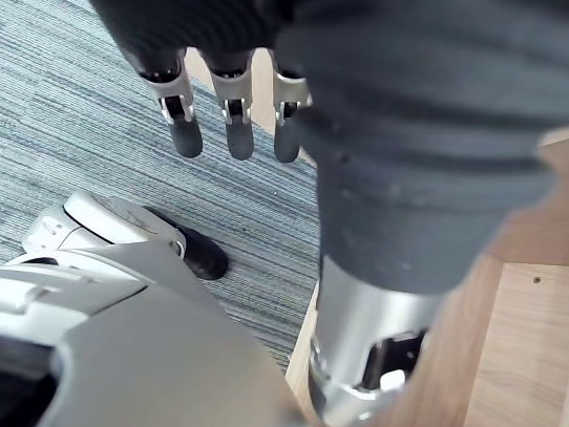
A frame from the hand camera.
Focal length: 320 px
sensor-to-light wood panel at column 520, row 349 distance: 22.7 inches
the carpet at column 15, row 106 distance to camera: 19.5 inches
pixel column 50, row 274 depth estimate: 4.9 inches
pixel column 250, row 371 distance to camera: 4.8 inches
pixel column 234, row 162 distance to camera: 23.6 inches
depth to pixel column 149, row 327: 4.1 inches
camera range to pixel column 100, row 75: 21.1 inches
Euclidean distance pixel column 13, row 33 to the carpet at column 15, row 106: 4.8 inches
